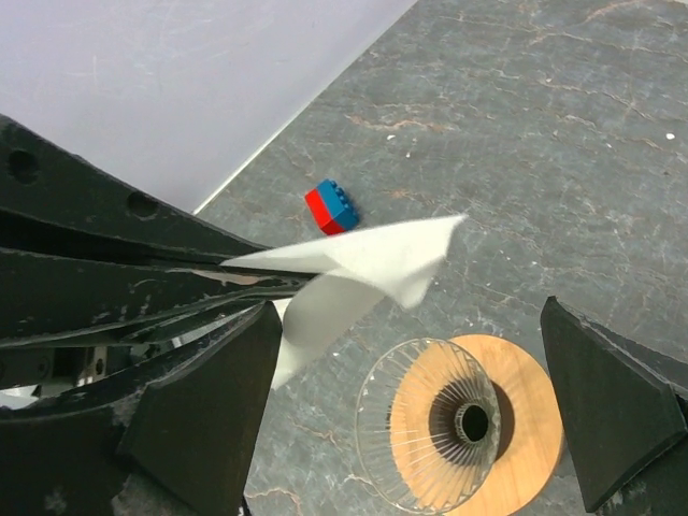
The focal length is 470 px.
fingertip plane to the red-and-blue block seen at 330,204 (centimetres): 31.8
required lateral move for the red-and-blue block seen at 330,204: left
